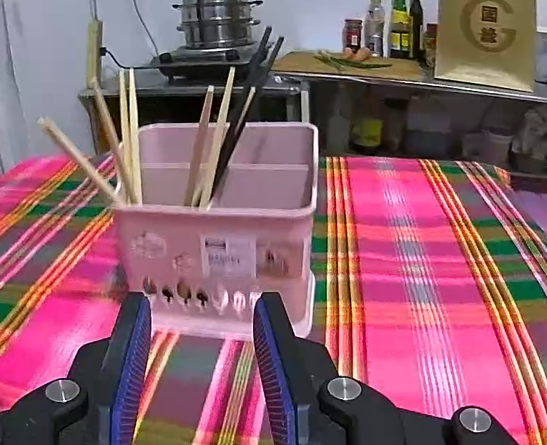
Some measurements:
Q: distance camera point 463,191
Use centimetres. No need to be exact. Number only.
A: 55
Q: Can you tell if point 474,133 is more than 60 centimeters away from the camera?
A: Yes.
Q: Say the depth of point 50,168. Use centimetres. No need to be exact. Number only.
A: 66
Q: Work out which of point 121,53 and point 128,117 is closer to the camera.
A: point 128,117
Q: whats closer to the camera point 174,84 or point 165,328
A: point 165,328
Q: How far would I have to move to get from point 128,117 to point 50,168 in a straight line (centimetres)? No need to be exact. Number only.
A: 42
